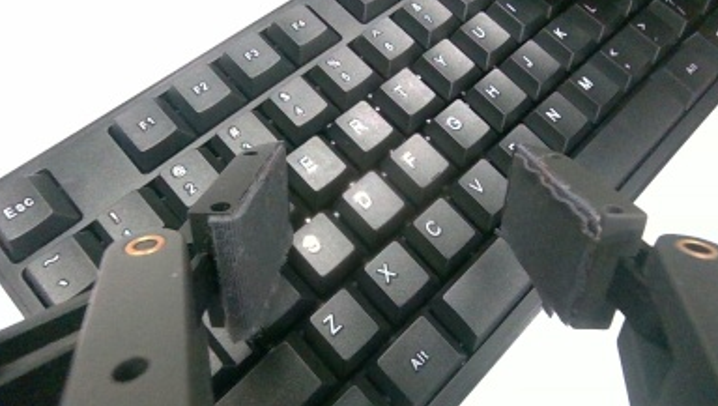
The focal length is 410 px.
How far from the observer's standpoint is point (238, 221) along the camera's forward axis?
70mm

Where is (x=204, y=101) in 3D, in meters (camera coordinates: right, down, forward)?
(-0.045, -0.030, 0.120)

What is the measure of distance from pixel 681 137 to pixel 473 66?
77 millimetres

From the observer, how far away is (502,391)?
116mm

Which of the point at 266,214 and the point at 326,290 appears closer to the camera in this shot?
the point at 266,214

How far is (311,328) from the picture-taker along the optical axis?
0.102m

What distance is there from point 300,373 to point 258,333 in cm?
1.4

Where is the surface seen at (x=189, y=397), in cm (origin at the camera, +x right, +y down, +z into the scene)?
(-1.9, 2.1, 4.4)

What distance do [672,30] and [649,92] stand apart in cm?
3.1

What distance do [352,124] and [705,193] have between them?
0.132m

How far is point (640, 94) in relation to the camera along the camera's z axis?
135 millimetres

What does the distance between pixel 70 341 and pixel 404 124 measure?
0.317ft

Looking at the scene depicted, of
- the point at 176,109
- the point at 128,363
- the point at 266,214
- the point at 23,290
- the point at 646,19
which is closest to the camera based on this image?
the point at 128,363

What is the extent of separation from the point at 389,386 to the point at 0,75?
166 millimetres

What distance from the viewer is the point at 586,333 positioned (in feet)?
0.404

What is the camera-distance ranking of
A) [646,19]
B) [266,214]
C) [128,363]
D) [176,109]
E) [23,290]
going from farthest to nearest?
[646,19], [176,109], [23,290], [266,214], [128,363]

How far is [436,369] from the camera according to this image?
0.330 feet

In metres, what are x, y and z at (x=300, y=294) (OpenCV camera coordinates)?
(-0.015, 0.023, 0.104)

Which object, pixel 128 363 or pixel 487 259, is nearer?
pixel 128 363

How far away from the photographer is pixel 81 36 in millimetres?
153

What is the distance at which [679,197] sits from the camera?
143 mm

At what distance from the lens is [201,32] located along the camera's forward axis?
6.19 inches

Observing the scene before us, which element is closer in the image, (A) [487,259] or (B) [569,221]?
(B) [569,221]
